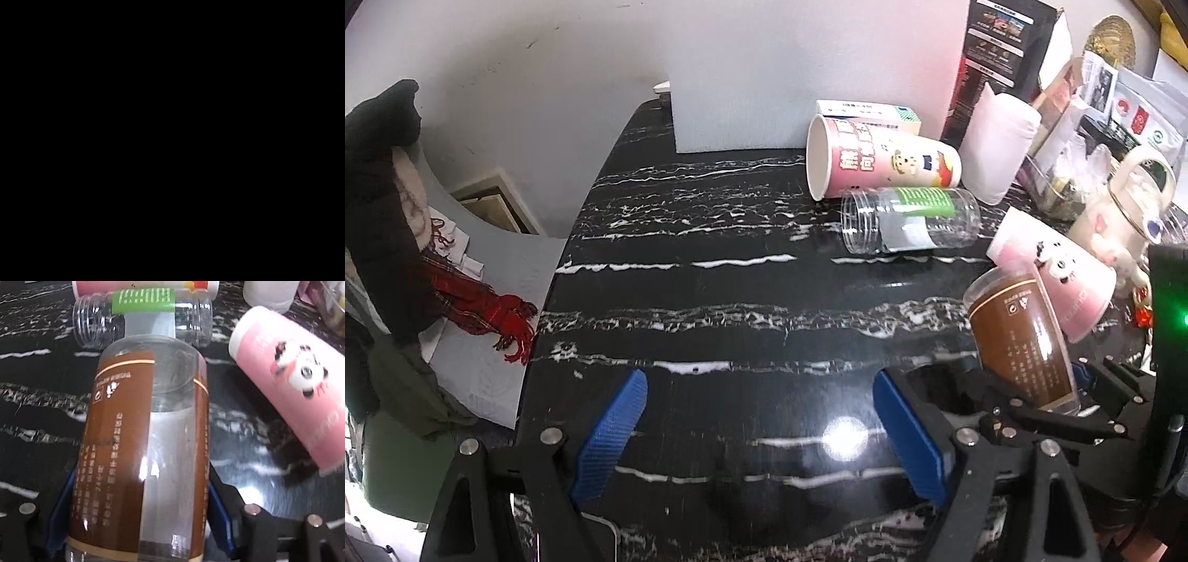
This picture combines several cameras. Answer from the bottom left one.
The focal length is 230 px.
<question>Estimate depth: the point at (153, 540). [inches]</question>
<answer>That's 2.7 inches.</answer>
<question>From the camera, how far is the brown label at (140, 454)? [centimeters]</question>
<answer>It's about 7.8 centimeters away.</answer>
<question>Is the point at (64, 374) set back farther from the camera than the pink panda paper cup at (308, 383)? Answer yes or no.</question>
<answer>Yes</answer>
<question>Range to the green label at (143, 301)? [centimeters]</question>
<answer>Depth: 18.4 centimeters.</answer>
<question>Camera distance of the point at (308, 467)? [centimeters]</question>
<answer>The depth is 18.3 centimeters.</answer>
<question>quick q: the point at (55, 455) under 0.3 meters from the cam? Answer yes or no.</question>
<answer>Yes</answer>
